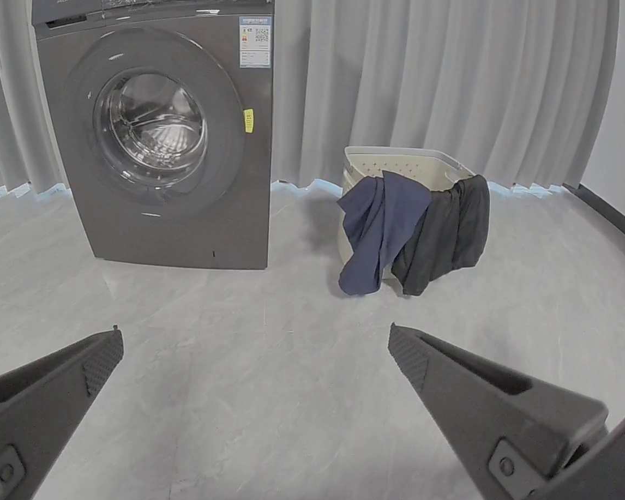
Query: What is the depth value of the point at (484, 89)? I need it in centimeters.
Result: 115.9 centimeters
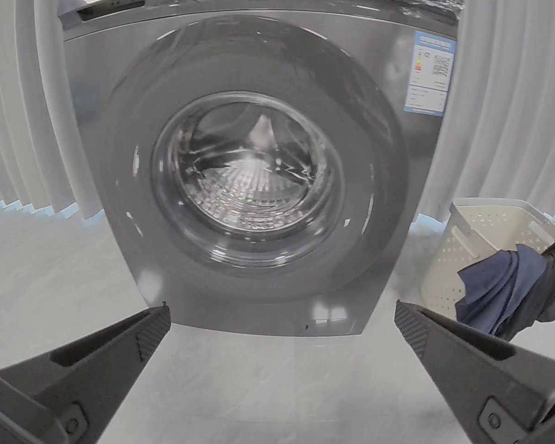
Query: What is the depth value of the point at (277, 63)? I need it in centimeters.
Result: 26.3 centimeters
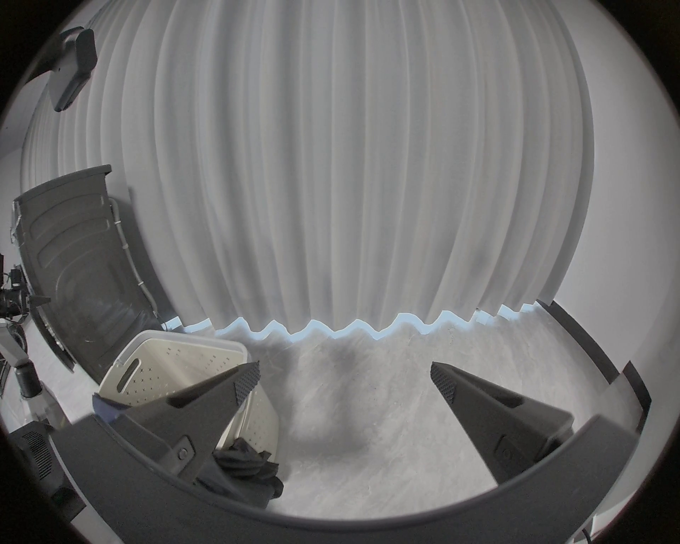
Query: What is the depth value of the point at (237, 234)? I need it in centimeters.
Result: 58.8 centimeters
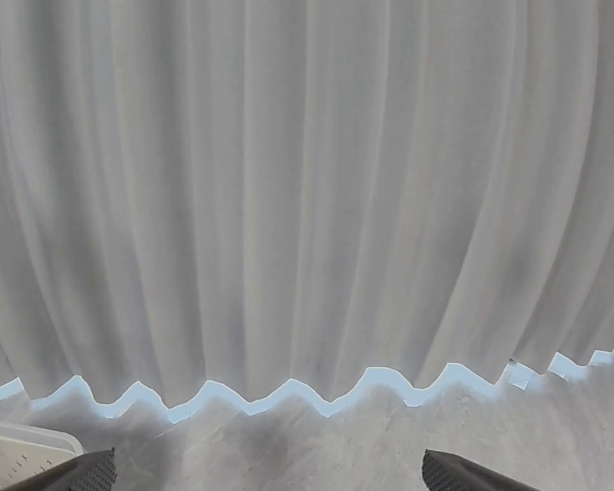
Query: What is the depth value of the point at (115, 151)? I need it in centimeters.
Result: 50.8 centimeters
